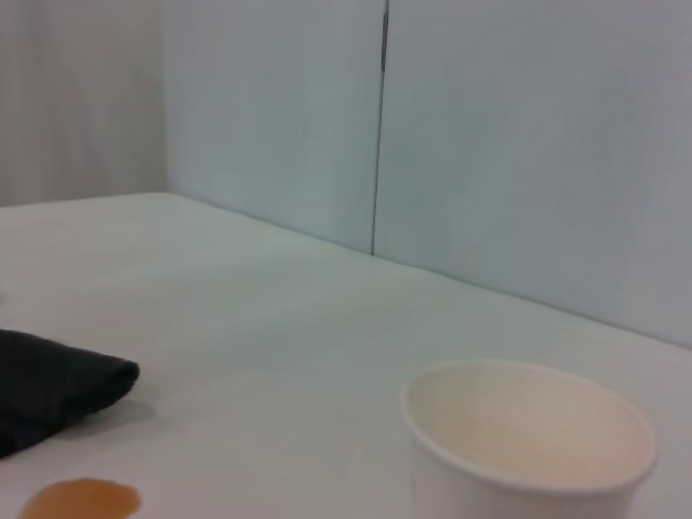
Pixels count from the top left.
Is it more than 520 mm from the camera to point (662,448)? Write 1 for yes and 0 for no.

0

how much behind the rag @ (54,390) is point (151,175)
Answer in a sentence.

Relative to the camera, point (151,175) is deeper than the rag @ (54,390) by 846 mm.

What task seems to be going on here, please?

Probably wiping up a spill

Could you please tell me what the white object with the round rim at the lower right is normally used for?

It looks like a cup, which is normally used for holding drinks.

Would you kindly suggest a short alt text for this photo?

White cup, dark cloth and orange-brown spill on a white table

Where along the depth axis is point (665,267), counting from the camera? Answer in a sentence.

From the lens, point (665,267) is about 466 mm away.

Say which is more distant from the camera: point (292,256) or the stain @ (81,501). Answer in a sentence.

Of point (292,256) and the stain @ (81,501), the one with the larger depth is point (292,256).

